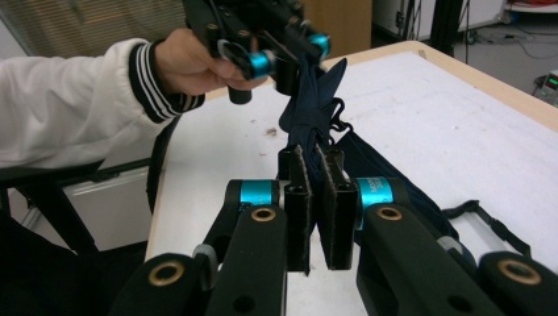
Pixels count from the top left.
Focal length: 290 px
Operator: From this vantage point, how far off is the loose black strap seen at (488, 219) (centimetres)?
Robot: 27
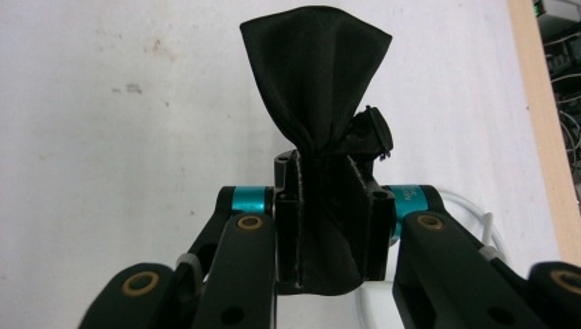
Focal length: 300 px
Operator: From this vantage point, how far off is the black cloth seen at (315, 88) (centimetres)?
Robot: 9
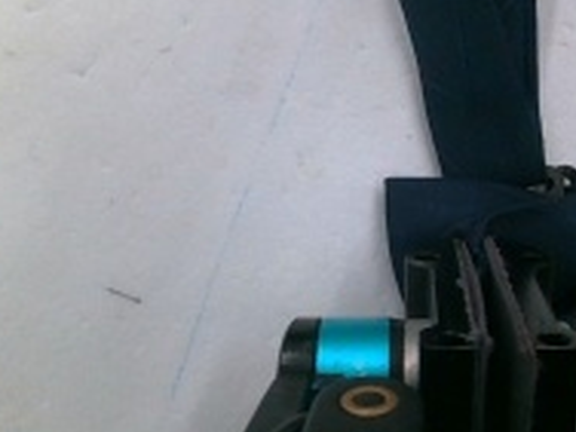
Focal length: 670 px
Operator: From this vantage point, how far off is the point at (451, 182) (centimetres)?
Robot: 10
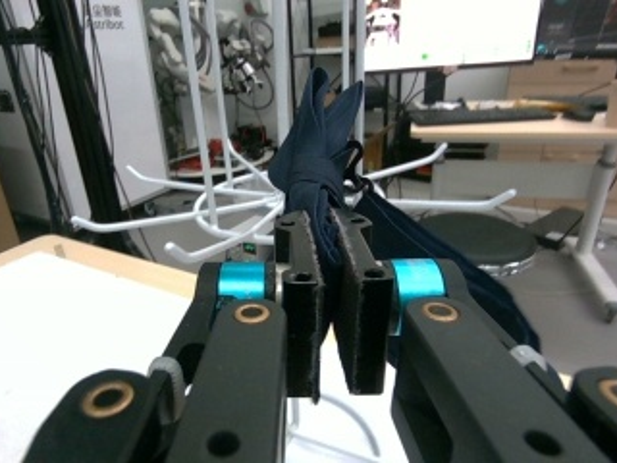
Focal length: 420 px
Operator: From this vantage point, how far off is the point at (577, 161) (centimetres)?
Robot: 163
